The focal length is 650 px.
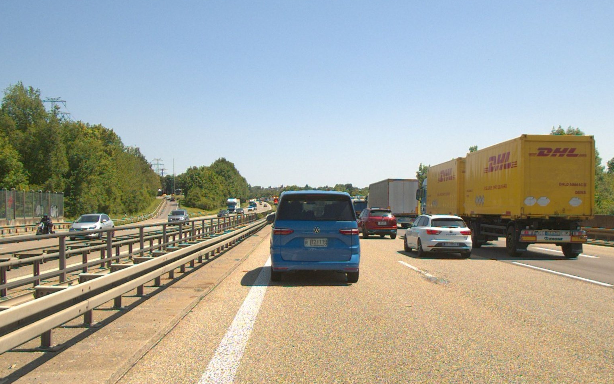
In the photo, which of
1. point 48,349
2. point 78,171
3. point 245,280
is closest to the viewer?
point 48,349

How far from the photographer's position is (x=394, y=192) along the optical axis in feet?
175

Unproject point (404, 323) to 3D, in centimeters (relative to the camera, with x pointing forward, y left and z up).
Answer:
(867, -131, -169)

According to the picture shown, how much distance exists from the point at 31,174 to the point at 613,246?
5608 cm

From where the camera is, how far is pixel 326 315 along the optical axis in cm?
925

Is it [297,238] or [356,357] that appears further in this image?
[297,238]

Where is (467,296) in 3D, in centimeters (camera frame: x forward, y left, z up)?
(1137, -283, -176)

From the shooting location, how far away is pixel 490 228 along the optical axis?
27656 millimetres

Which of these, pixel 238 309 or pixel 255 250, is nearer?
pixel 238 309

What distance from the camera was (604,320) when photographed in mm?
9114

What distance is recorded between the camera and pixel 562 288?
1295 centimetres

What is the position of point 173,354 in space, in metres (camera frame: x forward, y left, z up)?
(6.64, 1.38, -1.60)

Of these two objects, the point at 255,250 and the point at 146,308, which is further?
the point at 255,250

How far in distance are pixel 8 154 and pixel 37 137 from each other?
7802mm

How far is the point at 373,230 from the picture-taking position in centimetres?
3472

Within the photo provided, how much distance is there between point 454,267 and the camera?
56.6ft

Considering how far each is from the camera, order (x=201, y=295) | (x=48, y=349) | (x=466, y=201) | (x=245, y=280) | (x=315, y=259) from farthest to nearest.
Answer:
1. (x=466, y=201)
2. (x=245, y=280)
3. (x=315, y=259)
4. (x=201, y=295)
5. (x=48, y=349)

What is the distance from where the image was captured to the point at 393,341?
24.4 feet

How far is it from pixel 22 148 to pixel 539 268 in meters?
59.1

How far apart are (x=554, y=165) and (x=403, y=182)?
31.5 metres

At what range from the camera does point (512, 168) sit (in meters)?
23.0

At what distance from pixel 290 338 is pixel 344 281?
6.09 m

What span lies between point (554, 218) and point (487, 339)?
1631 cm
